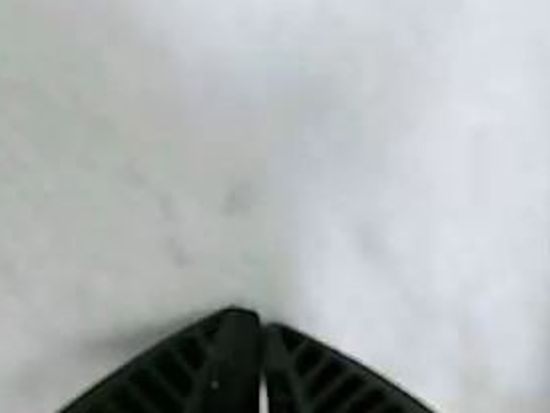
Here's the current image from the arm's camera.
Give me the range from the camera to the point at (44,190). 15.5 cm
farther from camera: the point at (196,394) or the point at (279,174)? The point at (279,174)
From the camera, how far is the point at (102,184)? 15.5 cm
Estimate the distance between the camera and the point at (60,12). 14.5 cm
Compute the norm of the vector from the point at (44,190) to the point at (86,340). 2.9 cm
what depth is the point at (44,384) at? 16.7 cm
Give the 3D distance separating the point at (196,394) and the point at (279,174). 5.0 cm
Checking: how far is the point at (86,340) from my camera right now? 16.4 cm
